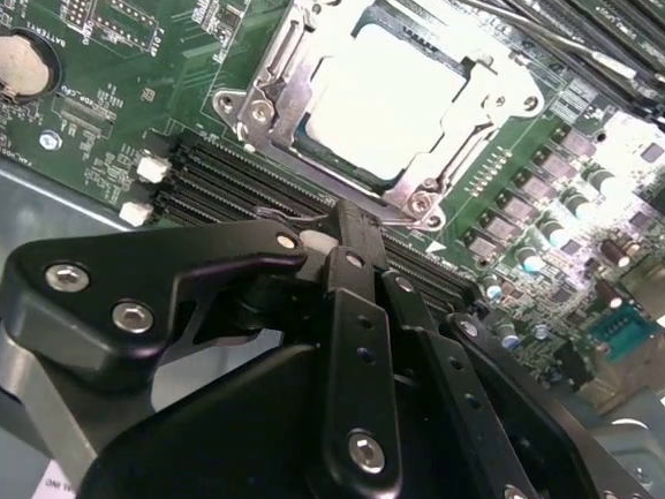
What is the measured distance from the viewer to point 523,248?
199 millimetres

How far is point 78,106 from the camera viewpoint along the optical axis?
6.51 inches

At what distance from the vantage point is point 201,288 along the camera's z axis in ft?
0.294

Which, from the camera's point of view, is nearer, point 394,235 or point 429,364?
point 429,364

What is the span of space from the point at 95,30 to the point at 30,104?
39 mm

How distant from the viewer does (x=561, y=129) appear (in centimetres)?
17.2

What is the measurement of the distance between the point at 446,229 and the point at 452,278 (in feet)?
0.076

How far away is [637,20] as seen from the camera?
0.497 feet

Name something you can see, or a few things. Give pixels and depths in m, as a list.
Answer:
- cpu [384,100]: 0.158 m

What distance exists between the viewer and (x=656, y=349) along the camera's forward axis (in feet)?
0.677

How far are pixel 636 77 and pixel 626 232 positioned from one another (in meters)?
0.067

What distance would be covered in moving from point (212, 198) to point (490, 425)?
0.137m

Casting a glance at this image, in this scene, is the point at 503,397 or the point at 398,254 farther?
the point at 398,254

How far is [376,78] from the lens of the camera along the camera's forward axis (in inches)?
6.08

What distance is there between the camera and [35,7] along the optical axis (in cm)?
14.8

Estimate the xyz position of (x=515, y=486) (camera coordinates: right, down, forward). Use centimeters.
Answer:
(2.8, 3.6, 6.9)

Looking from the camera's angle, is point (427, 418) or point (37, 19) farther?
point (37, 19)

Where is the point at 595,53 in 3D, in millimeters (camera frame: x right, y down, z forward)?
(89, -67, 157)
